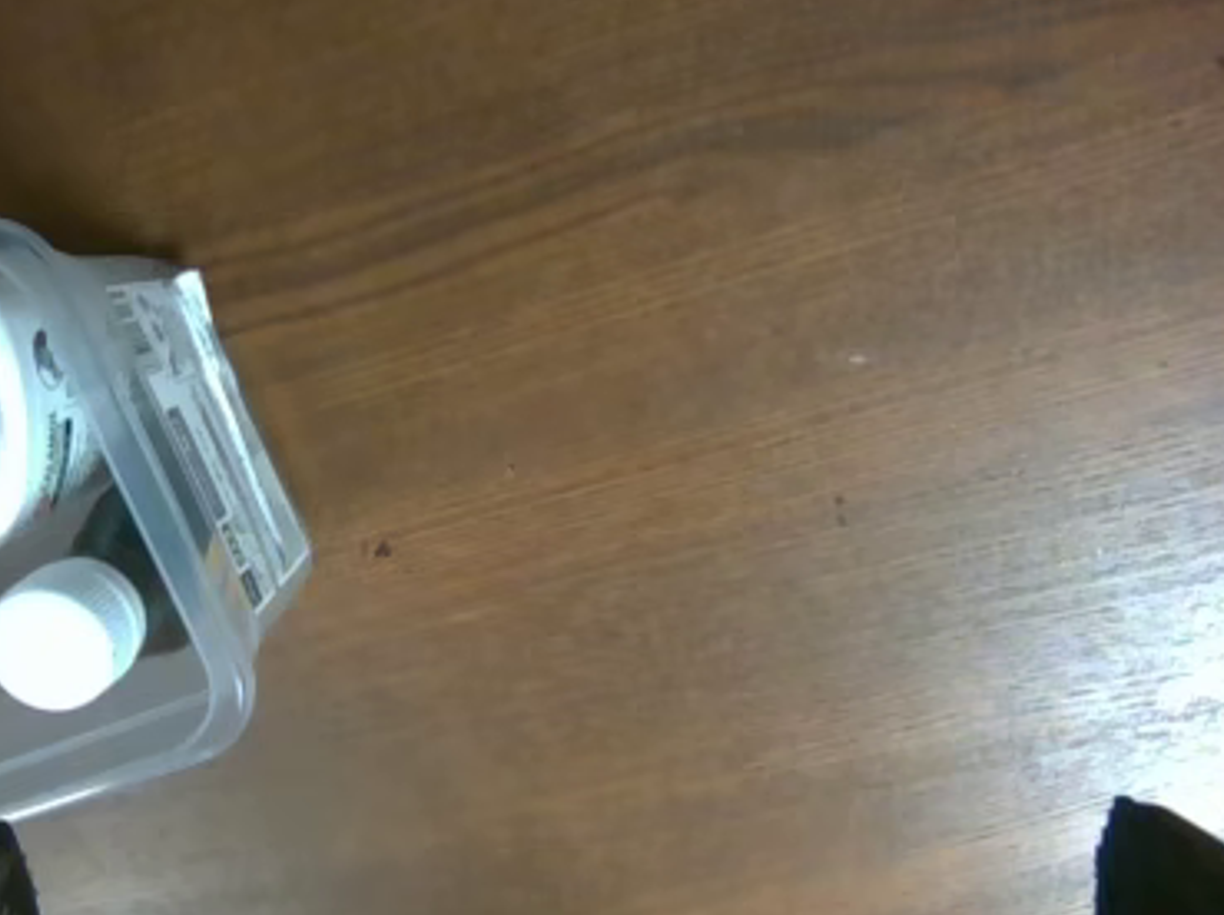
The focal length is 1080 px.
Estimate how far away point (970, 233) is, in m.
0.30
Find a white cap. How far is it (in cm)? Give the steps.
Location: (71, 618)
Edge pixels: (7, 690), (122, 575)
Size in pixels = sqrt((122 - 7)^2 + (690 - 575)^2) = 163 px
True size ≈ 3.5 cm
Depth = focal length * true size / size in pixels = 1080 * 3.5 / 163 = 23.2 cm
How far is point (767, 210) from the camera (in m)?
0.30
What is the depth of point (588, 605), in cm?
34.0
